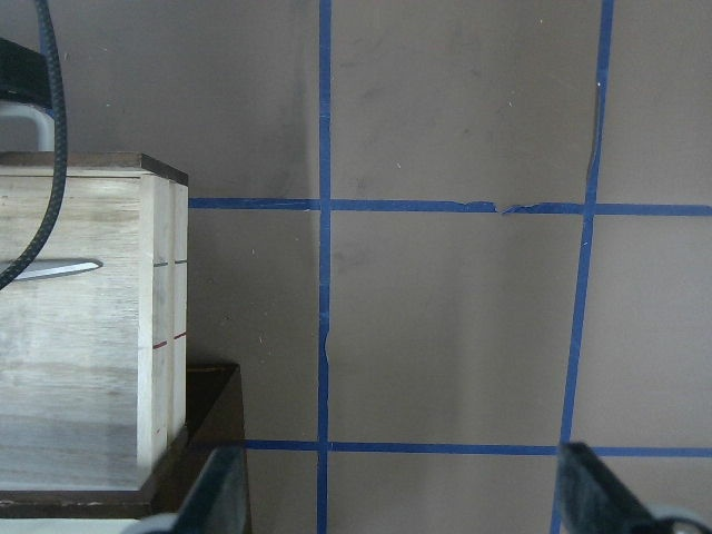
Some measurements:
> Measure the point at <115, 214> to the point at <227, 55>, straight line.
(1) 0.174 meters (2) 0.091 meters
1
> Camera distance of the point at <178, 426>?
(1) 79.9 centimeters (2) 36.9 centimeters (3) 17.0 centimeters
2
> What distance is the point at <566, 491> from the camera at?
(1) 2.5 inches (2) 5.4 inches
2
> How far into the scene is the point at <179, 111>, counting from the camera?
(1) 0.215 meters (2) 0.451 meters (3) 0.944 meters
2
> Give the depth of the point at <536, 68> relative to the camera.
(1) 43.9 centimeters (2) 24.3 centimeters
1
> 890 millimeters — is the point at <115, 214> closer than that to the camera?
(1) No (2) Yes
2
